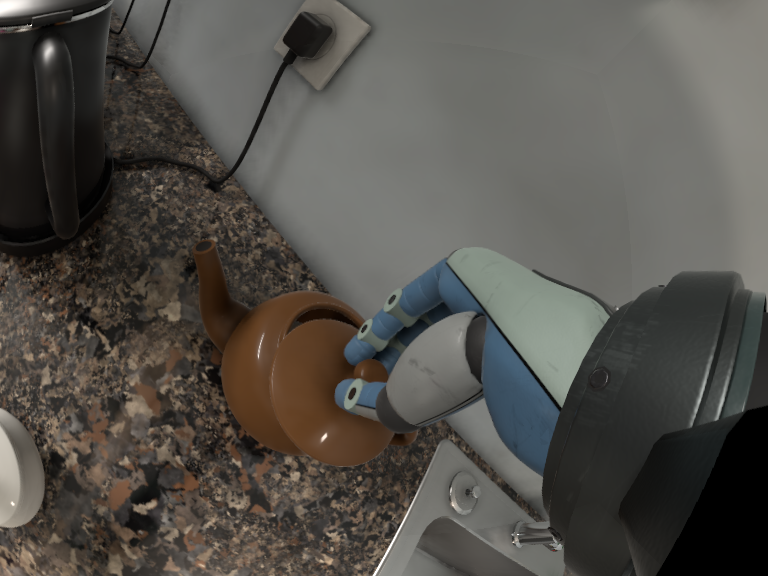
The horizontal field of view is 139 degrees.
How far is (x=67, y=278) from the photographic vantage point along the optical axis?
189 millimetres

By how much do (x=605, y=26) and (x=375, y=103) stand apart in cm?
21.6

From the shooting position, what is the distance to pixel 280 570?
0.197 meters

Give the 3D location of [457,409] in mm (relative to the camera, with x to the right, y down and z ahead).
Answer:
(20, 34, 82)

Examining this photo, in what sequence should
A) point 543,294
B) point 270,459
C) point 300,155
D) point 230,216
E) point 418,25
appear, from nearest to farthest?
point 543,294 < point 418,25 < point 270,459 < point 300,155 < point 230,216

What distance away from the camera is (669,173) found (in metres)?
0.170

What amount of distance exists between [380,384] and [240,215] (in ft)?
1.085

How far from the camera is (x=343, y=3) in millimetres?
213

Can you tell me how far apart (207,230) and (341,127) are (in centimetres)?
18.9

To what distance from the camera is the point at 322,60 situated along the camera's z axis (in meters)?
0.245

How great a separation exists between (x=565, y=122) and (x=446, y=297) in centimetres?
20.5

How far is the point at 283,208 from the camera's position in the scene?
0.369m

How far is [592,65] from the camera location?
0.162 m

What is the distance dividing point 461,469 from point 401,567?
0.173m

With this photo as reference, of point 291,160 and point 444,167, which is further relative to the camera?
point 291,160

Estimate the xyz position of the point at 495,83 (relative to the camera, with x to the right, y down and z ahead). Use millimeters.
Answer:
(90, -164, 206)

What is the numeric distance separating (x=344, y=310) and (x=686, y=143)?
1.048ft

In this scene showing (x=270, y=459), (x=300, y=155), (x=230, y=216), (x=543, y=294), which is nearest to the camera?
(x=543, y=294)

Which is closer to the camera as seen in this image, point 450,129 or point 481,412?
point 450,129

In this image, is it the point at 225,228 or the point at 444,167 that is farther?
the point at 225,228

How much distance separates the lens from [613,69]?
0.155 metres

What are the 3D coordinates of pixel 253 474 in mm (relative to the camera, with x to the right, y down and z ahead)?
(-119, 171, 237)

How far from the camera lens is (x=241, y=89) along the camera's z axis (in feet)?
1.008
